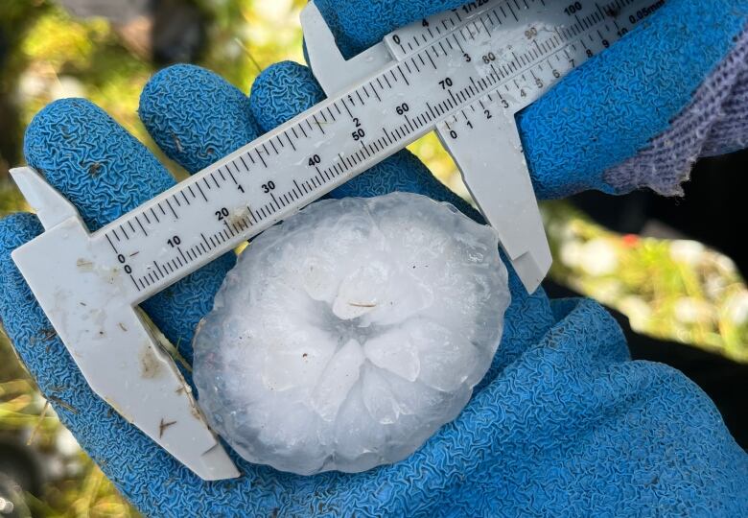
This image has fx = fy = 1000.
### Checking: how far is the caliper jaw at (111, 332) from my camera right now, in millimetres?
192 millimetres

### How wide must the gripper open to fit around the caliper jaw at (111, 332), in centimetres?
1.5 centimetres

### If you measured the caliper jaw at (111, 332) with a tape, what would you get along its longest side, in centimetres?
7.0 centimetres

